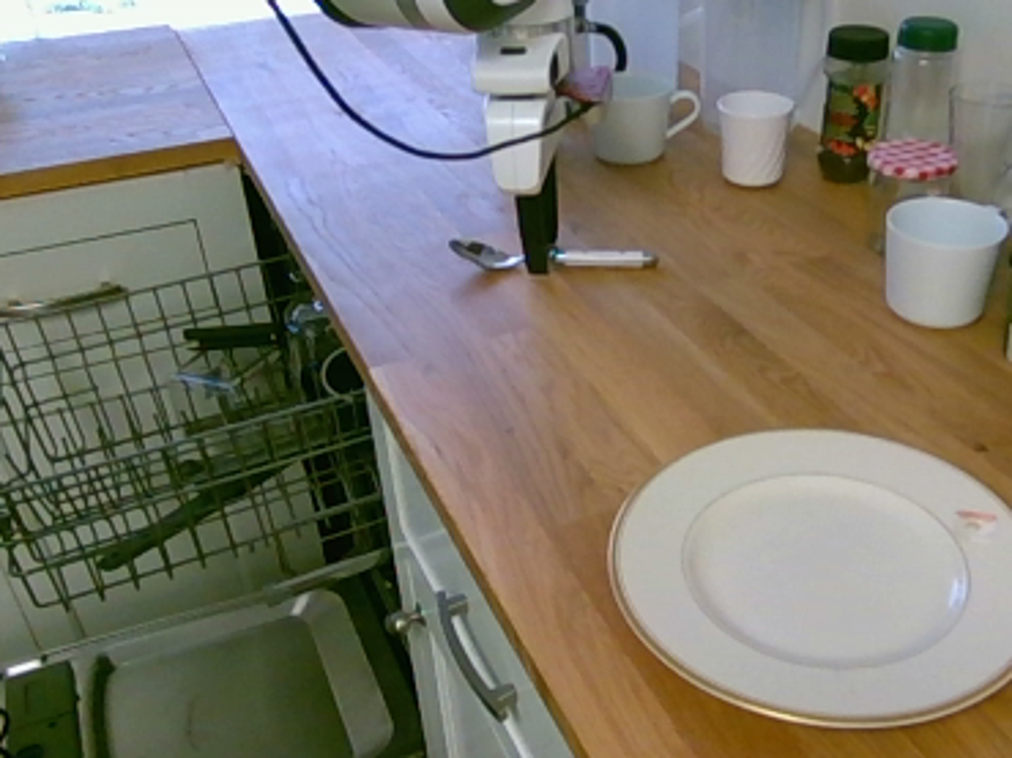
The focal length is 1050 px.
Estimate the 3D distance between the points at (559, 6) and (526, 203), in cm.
16.5
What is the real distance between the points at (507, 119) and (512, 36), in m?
0.072
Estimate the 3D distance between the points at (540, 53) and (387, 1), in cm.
12.7
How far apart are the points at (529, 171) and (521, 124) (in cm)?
3.7
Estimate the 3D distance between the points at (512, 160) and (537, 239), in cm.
10.1
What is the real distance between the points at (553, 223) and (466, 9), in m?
0.287
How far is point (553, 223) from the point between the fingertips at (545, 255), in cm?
4.3
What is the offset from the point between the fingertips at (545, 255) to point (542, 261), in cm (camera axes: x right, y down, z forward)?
0.3, 1.1, -4.9
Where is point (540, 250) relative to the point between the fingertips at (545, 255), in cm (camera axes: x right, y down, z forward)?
0.1, 0.2, -5.7
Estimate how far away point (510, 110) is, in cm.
84.1
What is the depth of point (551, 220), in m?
1.024
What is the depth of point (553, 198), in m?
1.012
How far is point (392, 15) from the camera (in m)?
0.796
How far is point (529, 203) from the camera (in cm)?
91.3
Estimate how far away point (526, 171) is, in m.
0.854
